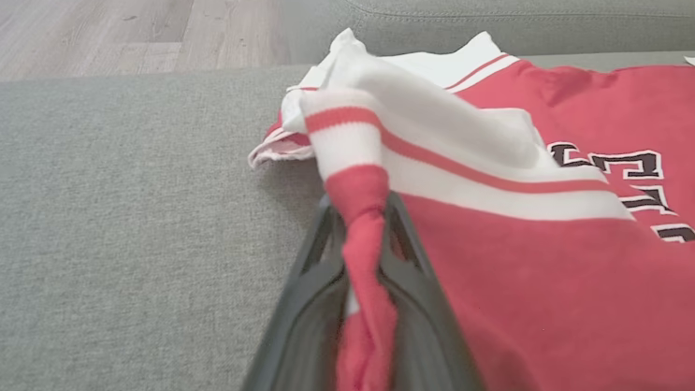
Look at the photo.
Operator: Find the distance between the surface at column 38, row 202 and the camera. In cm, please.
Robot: Roughly 21.0cm
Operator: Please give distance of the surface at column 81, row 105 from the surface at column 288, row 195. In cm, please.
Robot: Roughly 16.3cm
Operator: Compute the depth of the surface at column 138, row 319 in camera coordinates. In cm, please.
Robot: Roughly 16.8cm
